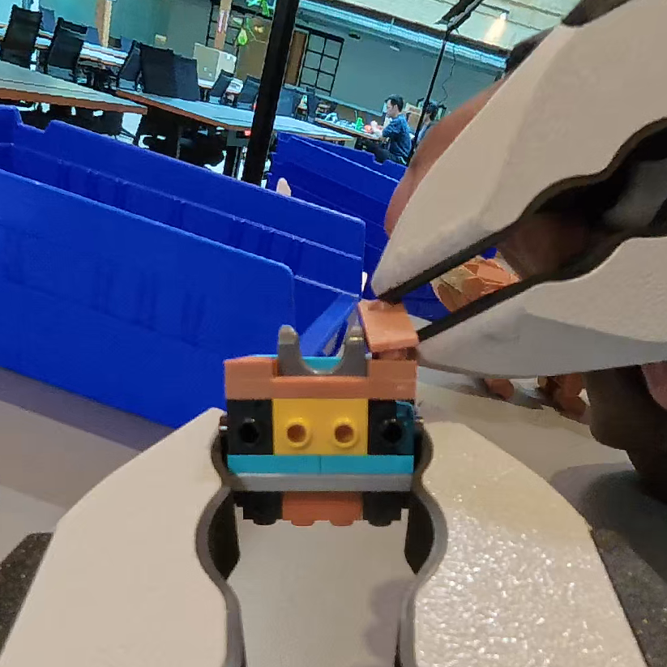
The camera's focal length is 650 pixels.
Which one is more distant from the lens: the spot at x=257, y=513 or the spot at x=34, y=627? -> the spot at x=257, y=513
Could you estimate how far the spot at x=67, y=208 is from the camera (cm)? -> roughly 30.8 centimeters
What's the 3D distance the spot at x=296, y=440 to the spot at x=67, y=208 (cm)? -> roughly 23.9 centimeters
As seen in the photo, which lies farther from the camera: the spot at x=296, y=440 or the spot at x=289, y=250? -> the spot at x=289, y=250
